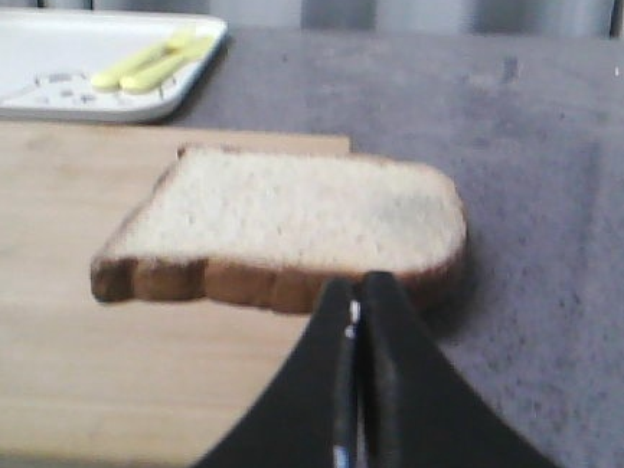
Camera distance of the bread? Looks like 27.9 cm.
Should the jaws be shifted right to match up with the bread? (yes/no) no
